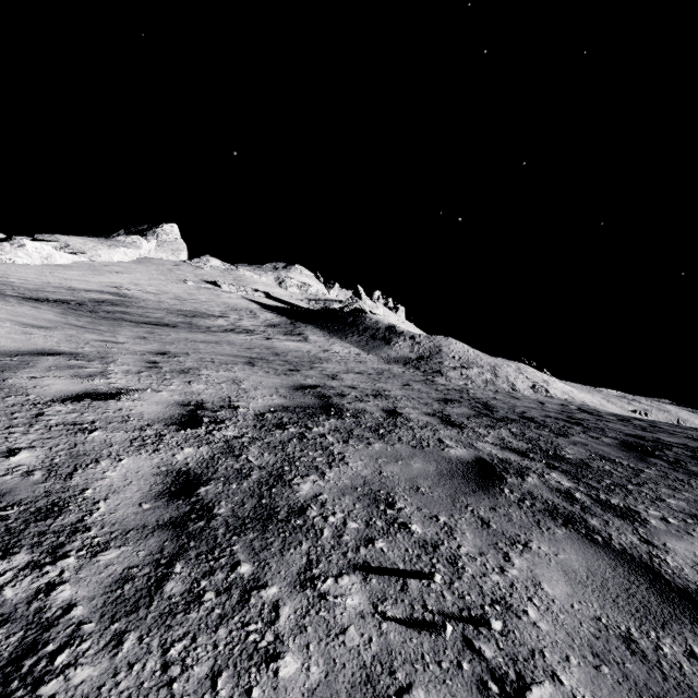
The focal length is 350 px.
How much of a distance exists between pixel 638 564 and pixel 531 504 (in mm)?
764

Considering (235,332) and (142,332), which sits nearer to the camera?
(142,332)

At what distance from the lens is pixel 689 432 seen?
1030 centimetres

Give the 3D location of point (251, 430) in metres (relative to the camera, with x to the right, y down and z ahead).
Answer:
(-1.07, 0.89, 3.81)

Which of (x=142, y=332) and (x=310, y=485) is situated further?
(x=142, y=332)

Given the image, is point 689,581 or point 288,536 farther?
point 689,581

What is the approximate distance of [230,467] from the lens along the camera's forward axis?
282 centimetres

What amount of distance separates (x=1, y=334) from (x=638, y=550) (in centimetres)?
769

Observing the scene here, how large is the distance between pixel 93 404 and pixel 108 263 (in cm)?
3546

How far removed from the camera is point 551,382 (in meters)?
25.7

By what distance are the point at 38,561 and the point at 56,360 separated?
3.99 m

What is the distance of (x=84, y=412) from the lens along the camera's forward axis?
10.5 ft

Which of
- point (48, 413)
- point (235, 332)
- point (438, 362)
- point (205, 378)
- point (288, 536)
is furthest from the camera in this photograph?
point (438, 362)

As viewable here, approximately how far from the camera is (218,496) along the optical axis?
2340mm

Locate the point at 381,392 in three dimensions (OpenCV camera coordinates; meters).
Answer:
(0.77, 1.03, 8.34)

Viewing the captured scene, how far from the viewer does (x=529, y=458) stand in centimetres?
448

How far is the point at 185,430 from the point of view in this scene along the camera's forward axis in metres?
3.38

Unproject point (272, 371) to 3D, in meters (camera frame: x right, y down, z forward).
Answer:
(-1.82, 0.53, 8.27)

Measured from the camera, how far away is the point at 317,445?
3629mm

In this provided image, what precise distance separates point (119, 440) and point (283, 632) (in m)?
2.20

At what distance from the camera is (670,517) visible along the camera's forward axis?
3088 millimetres

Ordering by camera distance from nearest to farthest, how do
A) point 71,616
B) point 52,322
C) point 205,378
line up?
point 71,616
point 205,378
point 52,322

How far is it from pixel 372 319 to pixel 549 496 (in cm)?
2831
